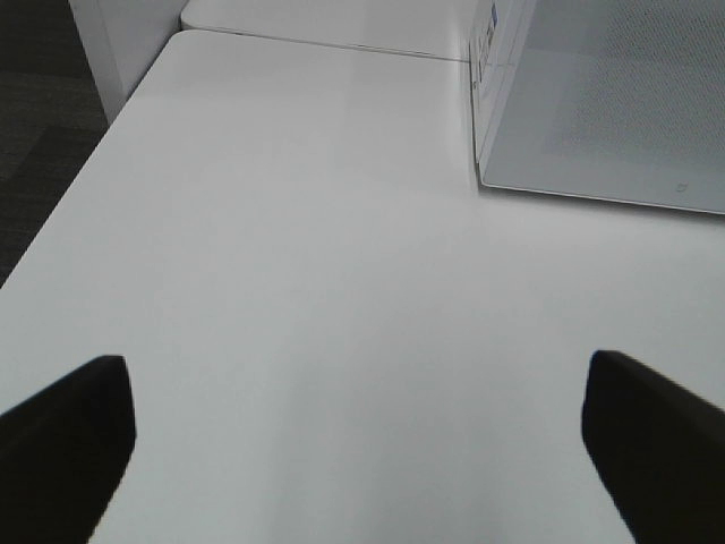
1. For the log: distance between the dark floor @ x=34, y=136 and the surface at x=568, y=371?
1.660 m
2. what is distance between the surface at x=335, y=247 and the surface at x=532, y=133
0.189 m
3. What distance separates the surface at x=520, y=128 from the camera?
0.462 m
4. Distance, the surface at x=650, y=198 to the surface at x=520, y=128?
0.146 m
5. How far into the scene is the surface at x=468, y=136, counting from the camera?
0.583 m
